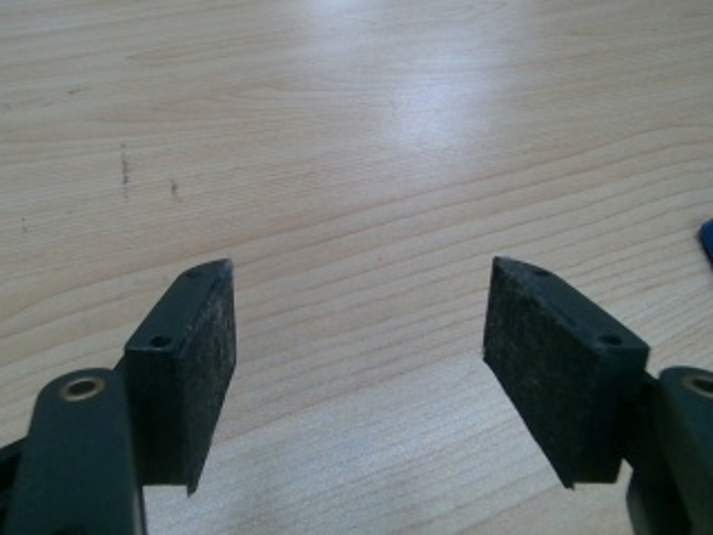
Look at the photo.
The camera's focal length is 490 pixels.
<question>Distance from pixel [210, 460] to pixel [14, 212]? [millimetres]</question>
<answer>About 139 millimeters, straight-line.</answer>
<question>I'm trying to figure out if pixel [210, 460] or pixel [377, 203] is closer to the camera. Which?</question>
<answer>Looks like pixel [210, 460].</answer>
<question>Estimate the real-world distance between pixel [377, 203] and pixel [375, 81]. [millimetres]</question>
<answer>That's roughly 97 millimeters.</answer>
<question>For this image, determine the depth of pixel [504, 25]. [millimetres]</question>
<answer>Maybe 325 millimeters.</answer>
